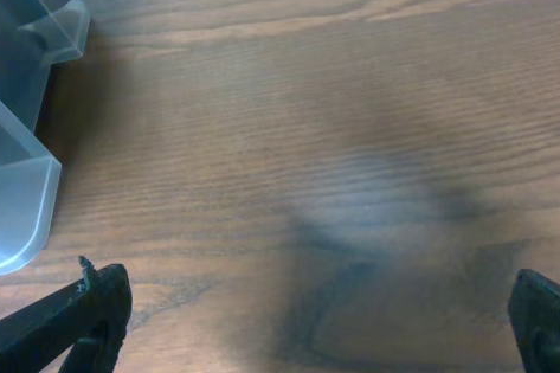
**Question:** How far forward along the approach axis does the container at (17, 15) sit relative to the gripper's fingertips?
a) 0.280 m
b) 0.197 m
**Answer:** b

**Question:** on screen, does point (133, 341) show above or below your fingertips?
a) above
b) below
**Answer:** b

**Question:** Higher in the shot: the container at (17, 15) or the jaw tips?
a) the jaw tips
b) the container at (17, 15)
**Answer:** b

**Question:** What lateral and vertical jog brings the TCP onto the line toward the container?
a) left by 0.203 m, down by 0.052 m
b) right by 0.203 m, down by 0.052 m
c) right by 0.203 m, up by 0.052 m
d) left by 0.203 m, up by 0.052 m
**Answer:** d

